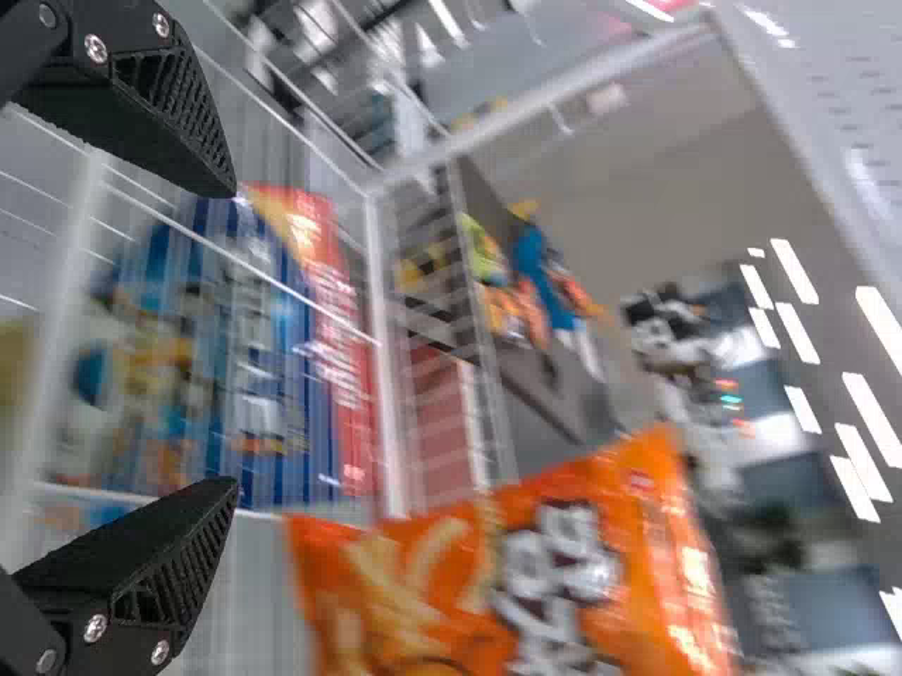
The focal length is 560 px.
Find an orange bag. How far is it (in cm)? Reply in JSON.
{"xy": [530, 578], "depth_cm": 27.9}
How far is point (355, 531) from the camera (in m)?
0.321
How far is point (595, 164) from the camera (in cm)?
190.7
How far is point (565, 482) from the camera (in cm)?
30.0
